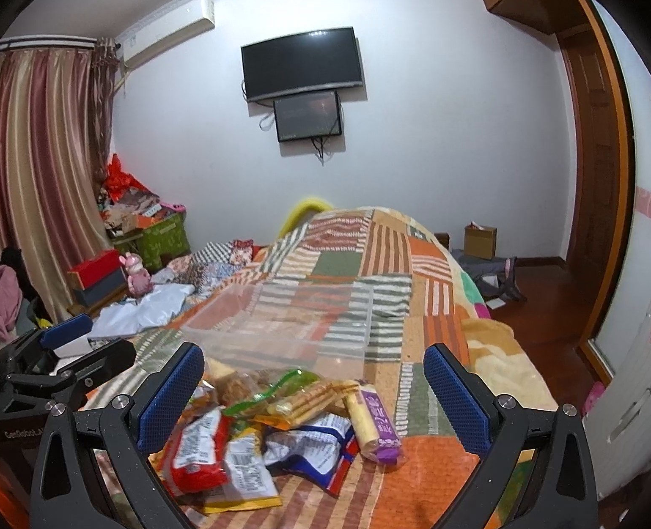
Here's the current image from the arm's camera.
- The surface at 363,157 nearer to the lens than the surface at 419,239? True or false?
- false
- By what amount is the surface at 372,329 deeper than the surface at 275,485? [centimeters]
- about 26.0 cm
- Give me the depth of the surface at 285,134. [centimeters]
- about 146.1 cm
